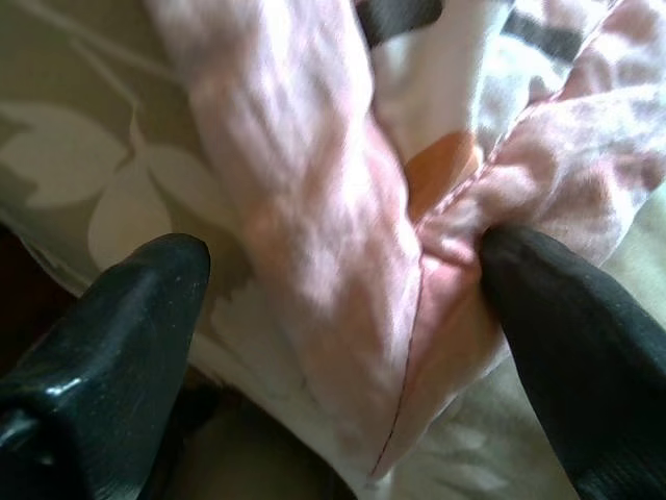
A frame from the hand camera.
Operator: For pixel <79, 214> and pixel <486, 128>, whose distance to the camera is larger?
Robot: pixel <79, 214>
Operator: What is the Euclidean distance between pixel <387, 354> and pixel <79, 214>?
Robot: approximately 0.099 m
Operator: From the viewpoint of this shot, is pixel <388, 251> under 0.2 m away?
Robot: yes
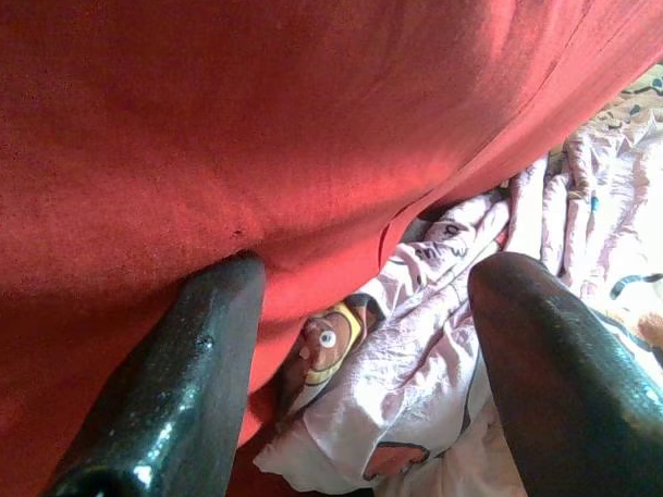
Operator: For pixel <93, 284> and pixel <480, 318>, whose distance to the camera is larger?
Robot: pixel <480, 318>
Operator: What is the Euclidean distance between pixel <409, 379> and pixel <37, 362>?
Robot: approximately 0.316 m
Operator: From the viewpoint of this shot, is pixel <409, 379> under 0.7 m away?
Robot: yes
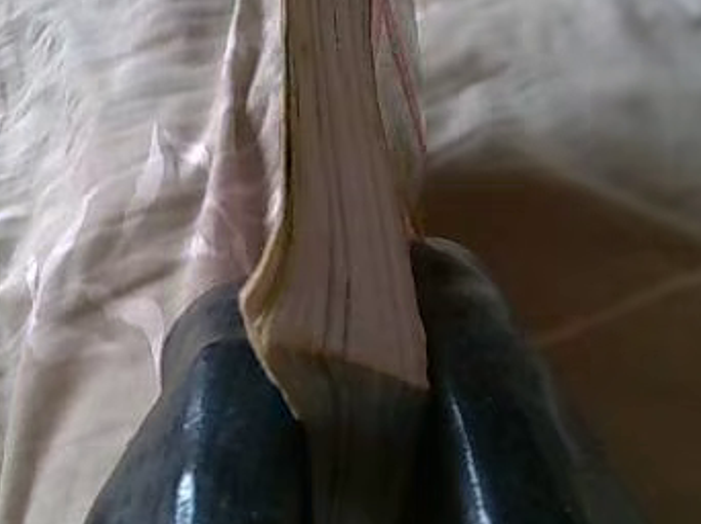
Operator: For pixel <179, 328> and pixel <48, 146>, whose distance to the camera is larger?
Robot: pixel <48, 146>
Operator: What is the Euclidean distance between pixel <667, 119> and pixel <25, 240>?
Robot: approximately 0.271 m
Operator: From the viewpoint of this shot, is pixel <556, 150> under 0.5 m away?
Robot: yes
